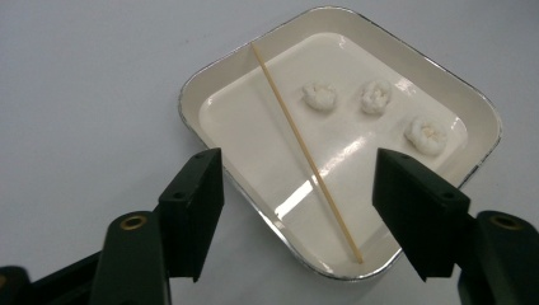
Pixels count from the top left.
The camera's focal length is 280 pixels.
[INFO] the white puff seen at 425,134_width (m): 0.02
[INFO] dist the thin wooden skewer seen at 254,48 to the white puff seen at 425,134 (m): 0.12
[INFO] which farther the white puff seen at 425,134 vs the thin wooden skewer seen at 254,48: thin wooden skewer
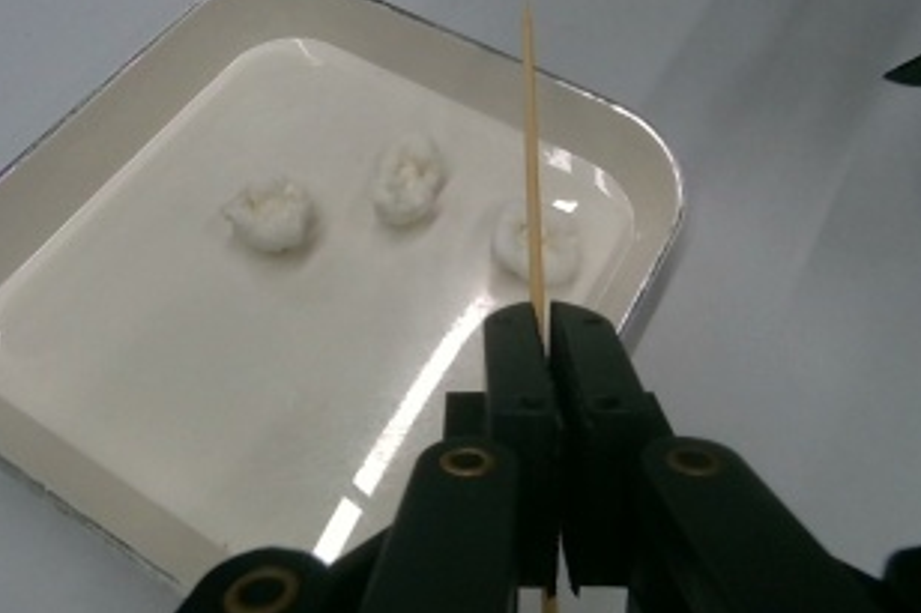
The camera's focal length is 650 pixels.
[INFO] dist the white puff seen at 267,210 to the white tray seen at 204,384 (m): 0.04
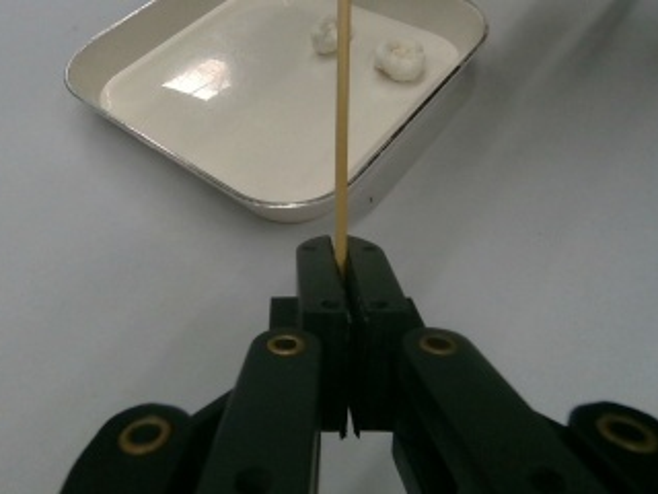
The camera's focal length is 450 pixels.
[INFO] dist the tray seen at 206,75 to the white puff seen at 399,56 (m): 0.09
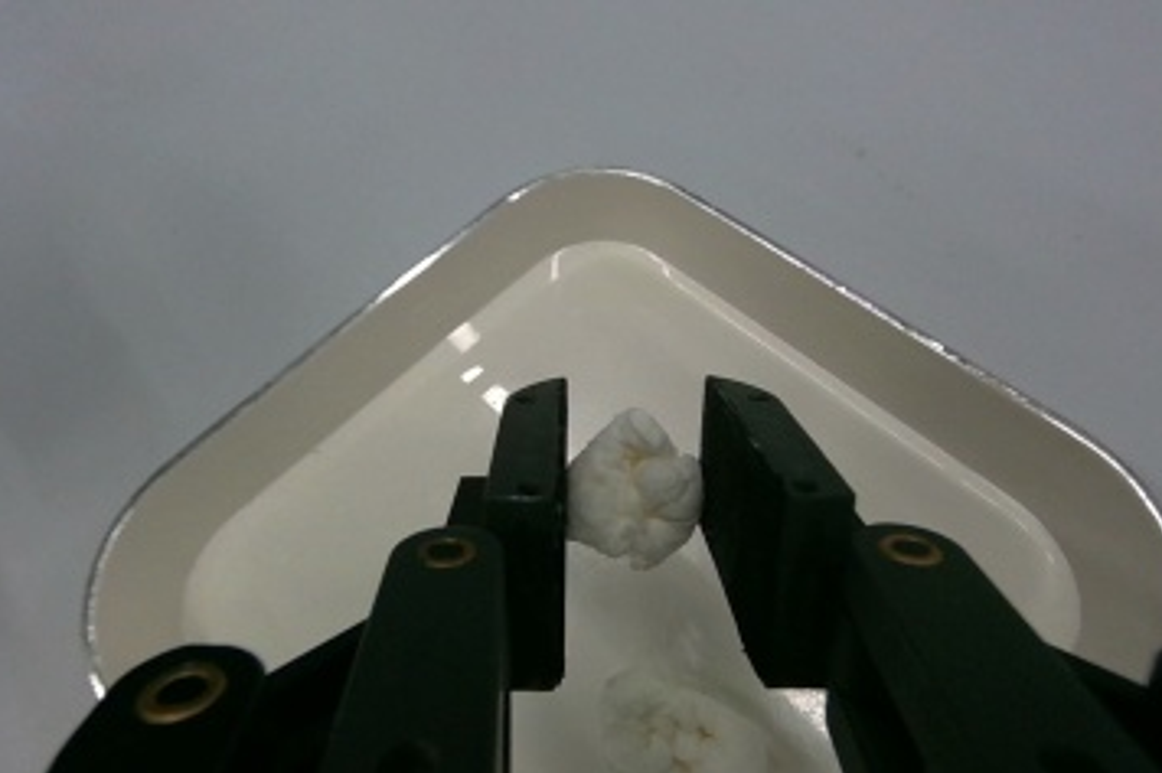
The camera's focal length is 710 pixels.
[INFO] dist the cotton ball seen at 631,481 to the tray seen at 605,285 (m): 0.09
